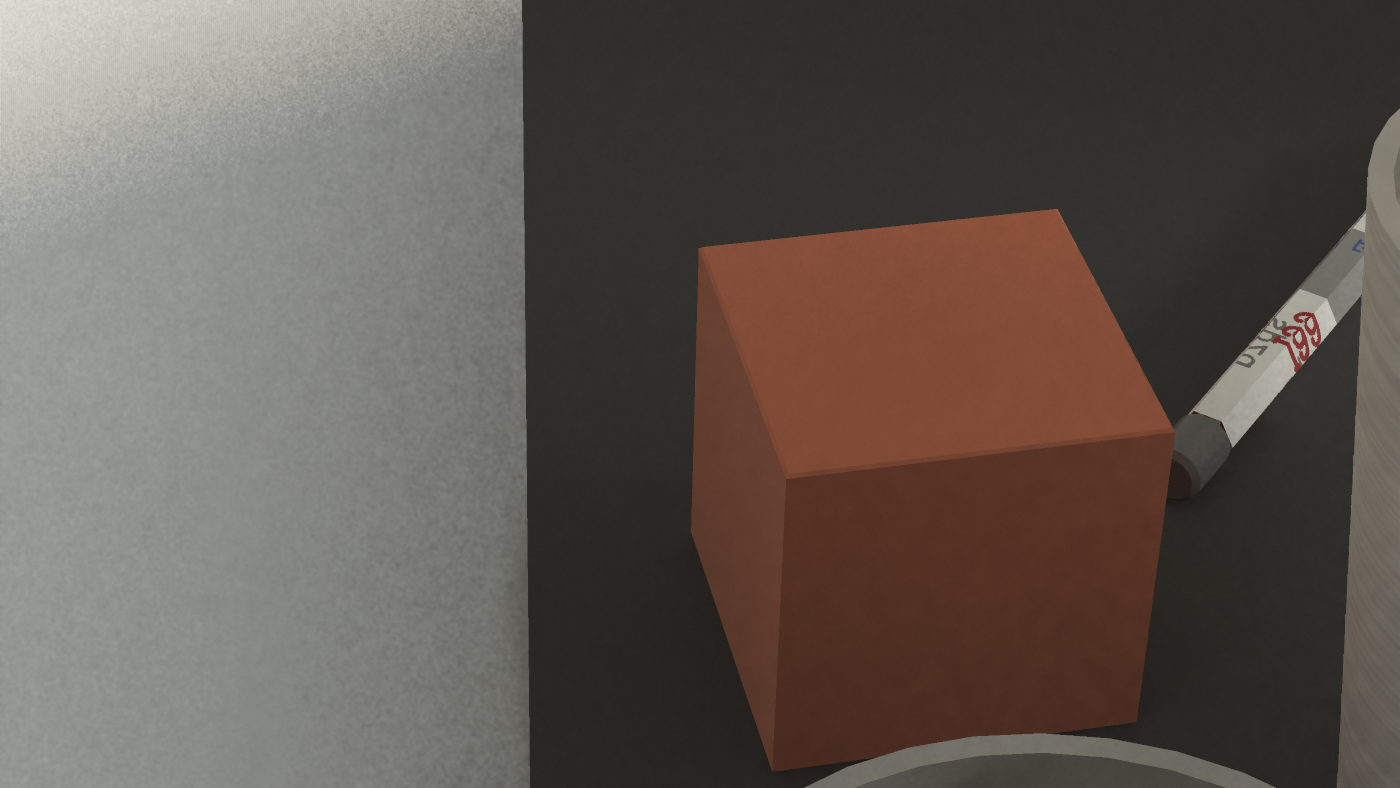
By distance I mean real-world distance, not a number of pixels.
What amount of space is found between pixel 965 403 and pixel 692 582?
2.70 inches

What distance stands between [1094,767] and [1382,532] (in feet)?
0.250

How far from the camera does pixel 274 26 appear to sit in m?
0.323

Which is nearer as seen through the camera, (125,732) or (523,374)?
(125,732)

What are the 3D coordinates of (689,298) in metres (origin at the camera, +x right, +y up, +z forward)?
(-0.002, 0.016, 0.574)

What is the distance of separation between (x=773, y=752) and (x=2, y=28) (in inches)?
8.64

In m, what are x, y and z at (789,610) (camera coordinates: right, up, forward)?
(0.012, -0.029, 0.467)

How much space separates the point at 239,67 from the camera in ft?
1.053

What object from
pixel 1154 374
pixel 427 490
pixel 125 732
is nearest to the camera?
pixel 125 732

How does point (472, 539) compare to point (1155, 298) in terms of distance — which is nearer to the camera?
point (472, 539)

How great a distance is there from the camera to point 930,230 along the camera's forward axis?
498mm

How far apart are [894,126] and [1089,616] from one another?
159mm

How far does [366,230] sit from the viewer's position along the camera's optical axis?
0.350m

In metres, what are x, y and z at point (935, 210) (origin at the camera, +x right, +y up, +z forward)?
(0.040, 0.031, 0.596)

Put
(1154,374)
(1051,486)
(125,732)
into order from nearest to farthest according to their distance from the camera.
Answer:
(125,732) → (1051,486) → (1154,374)

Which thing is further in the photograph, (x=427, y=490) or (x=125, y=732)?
(x=427, y=490)

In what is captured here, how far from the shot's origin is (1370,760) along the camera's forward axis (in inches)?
17.77

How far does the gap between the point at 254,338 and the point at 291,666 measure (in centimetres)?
4.5

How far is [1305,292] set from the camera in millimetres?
564

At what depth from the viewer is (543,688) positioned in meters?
0.498

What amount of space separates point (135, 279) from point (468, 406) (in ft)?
0.225

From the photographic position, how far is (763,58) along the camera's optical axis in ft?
2.080

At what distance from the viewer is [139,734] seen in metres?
0.347
